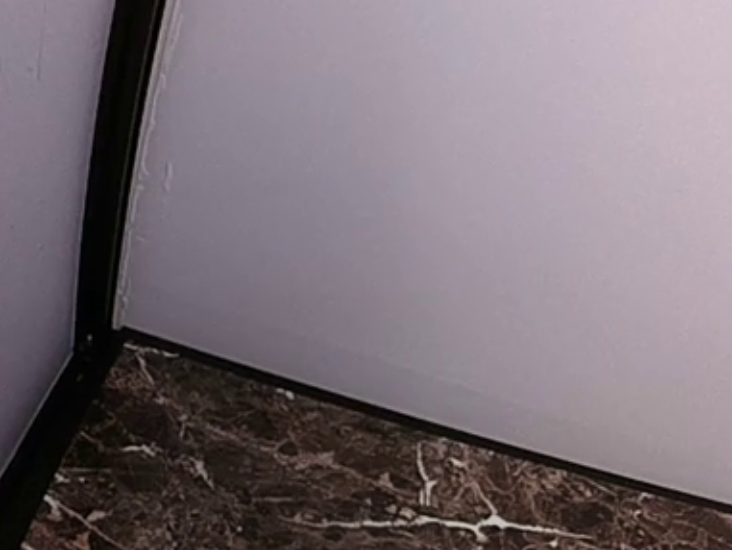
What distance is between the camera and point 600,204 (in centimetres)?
51.0

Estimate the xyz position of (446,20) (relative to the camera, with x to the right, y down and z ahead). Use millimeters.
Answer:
(58, -181, 446)

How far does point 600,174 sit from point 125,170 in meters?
0.38

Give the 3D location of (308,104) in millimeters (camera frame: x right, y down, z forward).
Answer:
(-42, -128, 485)

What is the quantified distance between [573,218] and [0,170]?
417 mm

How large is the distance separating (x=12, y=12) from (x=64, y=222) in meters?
0.21

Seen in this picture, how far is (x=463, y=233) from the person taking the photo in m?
0.53

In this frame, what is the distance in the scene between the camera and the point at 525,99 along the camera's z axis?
47.2 centimetres

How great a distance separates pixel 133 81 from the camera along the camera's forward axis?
453 millimetres

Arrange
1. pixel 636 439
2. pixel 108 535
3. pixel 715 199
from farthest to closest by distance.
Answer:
pixel 636 439 → pixel 715 199 → pixel 108 535

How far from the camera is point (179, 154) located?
510 mm

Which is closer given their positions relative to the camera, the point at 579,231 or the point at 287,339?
the point at 579,231

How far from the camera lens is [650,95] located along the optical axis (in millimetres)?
461

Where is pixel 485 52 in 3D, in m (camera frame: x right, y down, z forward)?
(0.086, -0.161, 0.456)

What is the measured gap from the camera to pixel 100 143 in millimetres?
475

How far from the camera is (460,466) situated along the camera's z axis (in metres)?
0.57

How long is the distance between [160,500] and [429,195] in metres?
0.31

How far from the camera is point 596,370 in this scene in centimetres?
59.3

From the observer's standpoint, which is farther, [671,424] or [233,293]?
[671,424]

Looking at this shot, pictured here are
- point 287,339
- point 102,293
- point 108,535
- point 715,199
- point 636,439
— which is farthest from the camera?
point 636,439

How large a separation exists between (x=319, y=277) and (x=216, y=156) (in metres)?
0.14

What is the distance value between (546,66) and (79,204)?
37.3 cm

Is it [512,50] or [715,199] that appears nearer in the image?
[512,50]
